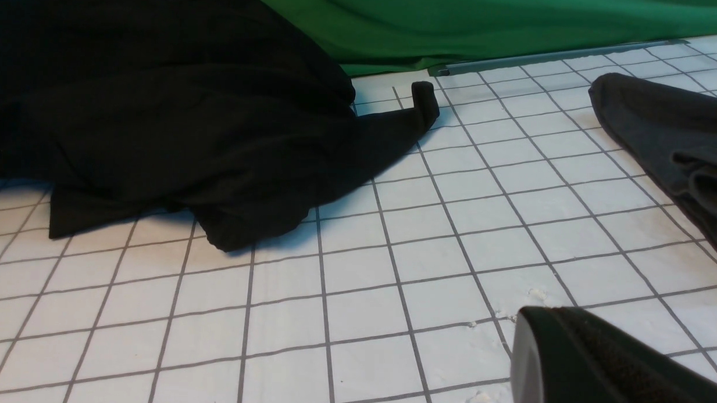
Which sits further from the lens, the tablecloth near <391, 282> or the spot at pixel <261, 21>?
When the spot at pixel <261, 21> and the tablecloth near <391, 282> are compared by camera distance, the farther is the spot at pixel <261, 21>.

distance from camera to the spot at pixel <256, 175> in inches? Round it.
The z-distance from the camera to the spot at pixel <256, 175> is 13 inches.

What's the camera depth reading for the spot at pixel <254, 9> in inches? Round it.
The distance between the lens and the spot at pixel <254, 9> is 18 inches.

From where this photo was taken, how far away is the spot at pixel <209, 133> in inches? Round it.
The spot at pixel <209, 133> appears at a camera distance of 14 inches.

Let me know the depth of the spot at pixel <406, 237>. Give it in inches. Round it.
Relative to the camera, the spot at pixel <406, 237> sits at a depth of 14 inches.

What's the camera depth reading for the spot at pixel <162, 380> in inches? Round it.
In this image, the depth of the spot at pixel <162, 380> is roughly 11 inches.

